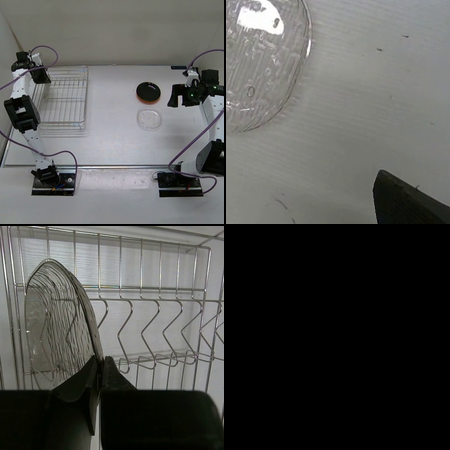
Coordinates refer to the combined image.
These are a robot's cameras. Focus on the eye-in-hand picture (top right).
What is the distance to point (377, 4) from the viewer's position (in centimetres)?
31.3

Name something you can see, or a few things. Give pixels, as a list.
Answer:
- clear plate (228, 37)

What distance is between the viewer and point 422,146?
1.068 feet

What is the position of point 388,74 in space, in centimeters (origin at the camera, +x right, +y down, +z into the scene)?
(4.0, -3.0, 32.0)

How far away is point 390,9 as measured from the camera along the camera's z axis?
31.2 centimetres

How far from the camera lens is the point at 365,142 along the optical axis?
12.98 inches

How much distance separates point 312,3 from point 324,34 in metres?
0.027

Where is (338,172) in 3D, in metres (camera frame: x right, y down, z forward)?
(0.000, 0.053, 0.336)

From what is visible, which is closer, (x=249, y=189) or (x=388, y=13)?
(x=388, y=13)

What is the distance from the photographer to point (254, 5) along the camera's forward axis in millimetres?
321

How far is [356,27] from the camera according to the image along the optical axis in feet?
1.040

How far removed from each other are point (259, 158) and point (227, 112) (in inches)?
2.01

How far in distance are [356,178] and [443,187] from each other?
71 mm

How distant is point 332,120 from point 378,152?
0.047m

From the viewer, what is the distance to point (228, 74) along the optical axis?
332 millimetres

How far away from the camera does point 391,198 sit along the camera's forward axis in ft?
0.429

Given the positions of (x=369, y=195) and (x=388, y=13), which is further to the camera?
(x=369, y=195)
